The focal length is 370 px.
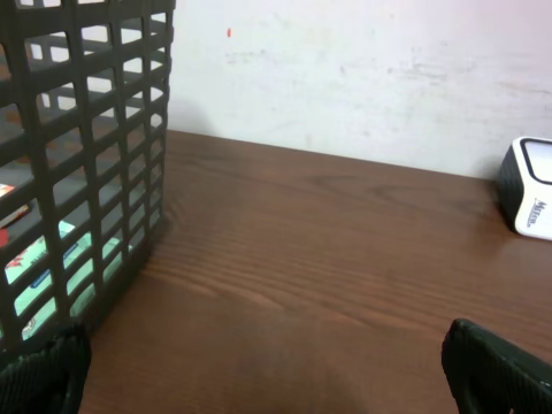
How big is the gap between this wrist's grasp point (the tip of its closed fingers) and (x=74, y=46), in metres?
0.16

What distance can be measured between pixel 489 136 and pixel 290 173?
0.30m

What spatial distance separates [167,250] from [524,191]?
16.05 inches

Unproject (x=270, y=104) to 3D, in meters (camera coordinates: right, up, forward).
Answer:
(-0.009, 0.163, 0.590)

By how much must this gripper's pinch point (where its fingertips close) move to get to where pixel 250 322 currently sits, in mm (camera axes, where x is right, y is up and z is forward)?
(-18, -62, 214)

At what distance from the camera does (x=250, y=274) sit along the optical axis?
1.176 feet

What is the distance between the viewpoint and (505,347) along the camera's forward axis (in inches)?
3.05

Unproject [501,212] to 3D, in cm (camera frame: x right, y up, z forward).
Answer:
(30.0, -0.7, 50.4)

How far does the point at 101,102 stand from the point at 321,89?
1.354 feet

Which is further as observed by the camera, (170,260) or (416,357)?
(170,260)

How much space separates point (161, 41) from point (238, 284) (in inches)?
8.35

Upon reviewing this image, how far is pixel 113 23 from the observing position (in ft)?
0.64

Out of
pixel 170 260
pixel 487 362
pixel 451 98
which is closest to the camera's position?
pixel 487 362

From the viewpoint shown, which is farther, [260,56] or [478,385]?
[260,56]

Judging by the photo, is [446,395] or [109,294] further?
[109,294]

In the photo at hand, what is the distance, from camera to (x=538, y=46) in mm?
491

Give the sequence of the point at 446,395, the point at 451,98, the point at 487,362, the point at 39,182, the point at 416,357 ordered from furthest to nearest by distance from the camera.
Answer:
1. the point at 451,98
2. the point at 416,357
3. the point at 446,395
4. the point at 39,182
5. the point at 487,362

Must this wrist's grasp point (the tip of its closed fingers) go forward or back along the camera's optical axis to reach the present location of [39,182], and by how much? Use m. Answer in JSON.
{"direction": "forward", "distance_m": 0.077}

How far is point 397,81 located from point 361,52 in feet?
0.22

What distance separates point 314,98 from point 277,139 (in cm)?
9.1

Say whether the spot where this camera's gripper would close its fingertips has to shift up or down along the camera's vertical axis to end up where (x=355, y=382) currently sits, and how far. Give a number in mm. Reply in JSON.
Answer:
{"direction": "down", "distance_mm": 94}

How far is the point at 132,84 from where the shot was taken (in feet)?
0.78

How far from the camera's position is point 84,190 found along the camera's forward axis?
21.4 cm

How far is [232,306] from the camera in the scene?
12.65 inches

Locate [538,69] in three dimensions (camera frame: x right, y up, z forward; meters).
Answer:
(0.349, 0.183, 0.505)

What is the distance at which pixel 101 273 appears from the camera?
0.27 metres

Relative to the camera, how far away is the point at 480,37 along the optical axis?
1.629 feet
